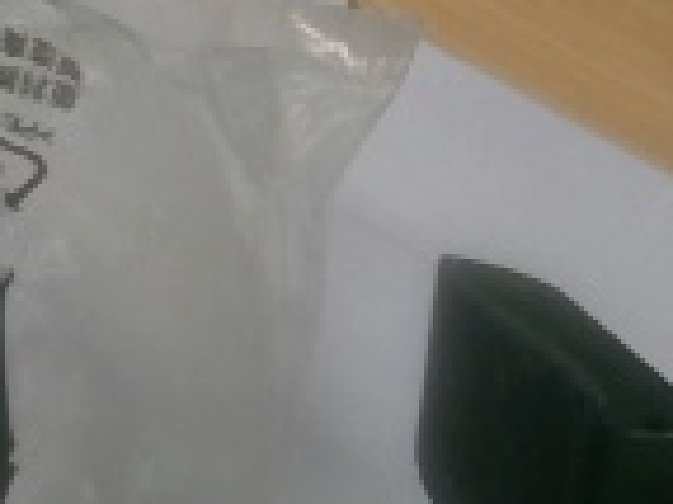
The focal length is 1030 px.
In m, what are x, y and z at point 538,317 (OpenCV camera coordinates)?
(0.017, 0.006, 0.092)

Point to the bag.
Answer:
(176, 171)

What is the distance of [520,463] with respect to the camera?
0.293 ft

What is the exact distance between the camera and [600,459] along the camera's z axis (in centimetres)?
7.9

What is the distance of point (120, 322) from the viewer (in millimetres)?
146

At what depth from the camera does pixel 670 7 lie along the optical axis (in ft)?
0.91

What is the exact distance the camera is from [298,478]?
15.3 cm

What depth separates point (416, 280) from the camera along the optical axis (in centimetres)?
18.2

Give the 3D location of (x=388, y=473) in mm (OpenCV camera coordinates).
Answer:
(7, 34, 159)

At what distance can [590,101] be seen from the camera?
246 mm

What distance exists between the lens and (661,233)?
207 mm

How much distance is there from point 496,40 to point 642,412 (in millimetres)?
178
